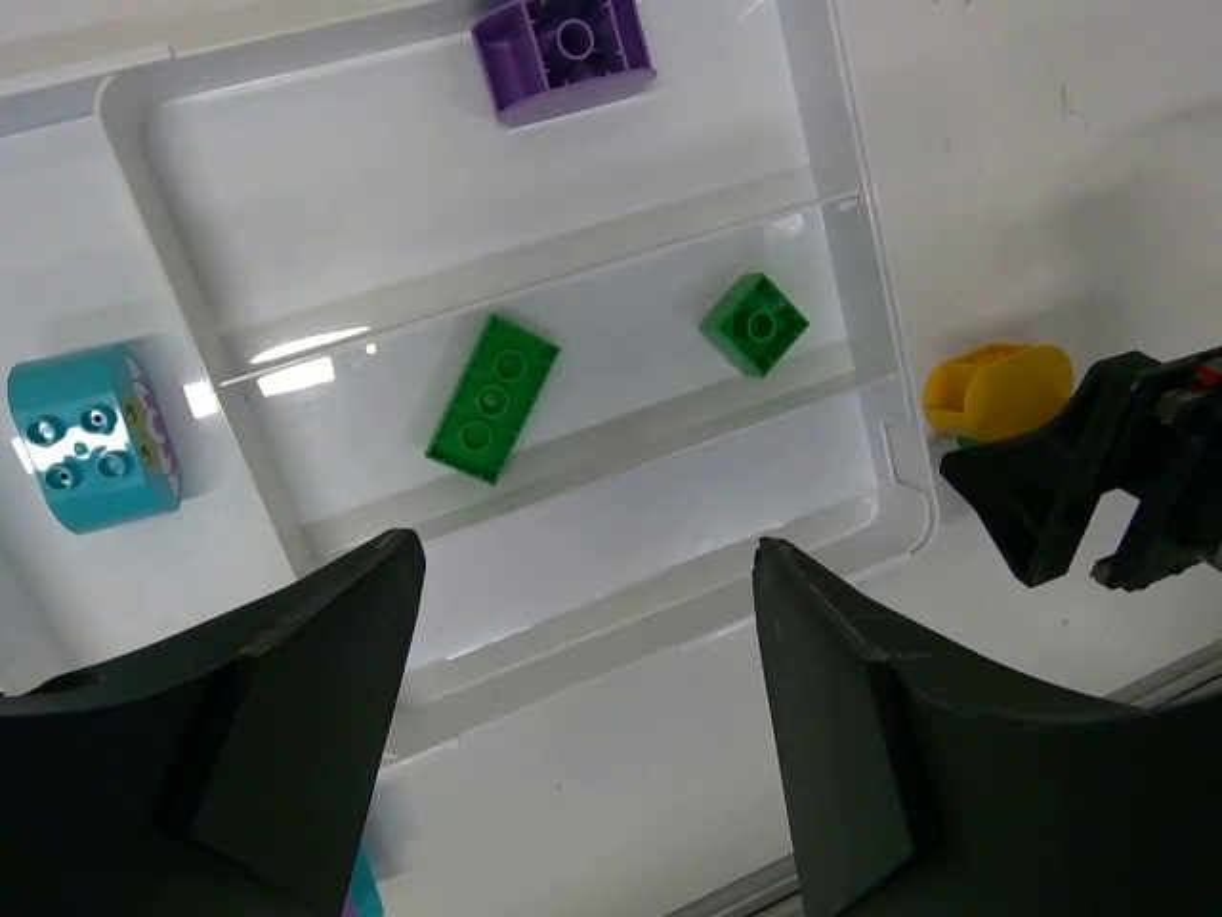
The white tray seen at (302, 211) stays put; if you carried the purple lego seen at (558, 58) there, would you move it right or left across the image?
left

How should the white tray seen at (302, 211) be displaced, using the camera's left/right, up/down and forward/back directions, so that it sits where the green brick seen at (510, 362) is? I need it in metres.
right by 0.077, down by 0.055, forward by 0.023

Is the green brick seen at (510, 362) narrower than a width of 0.01 m?
No.

Toward the green brick seen at (510, 362), does the purple lego seen at (558, 58) need to move up or down in the image?
down

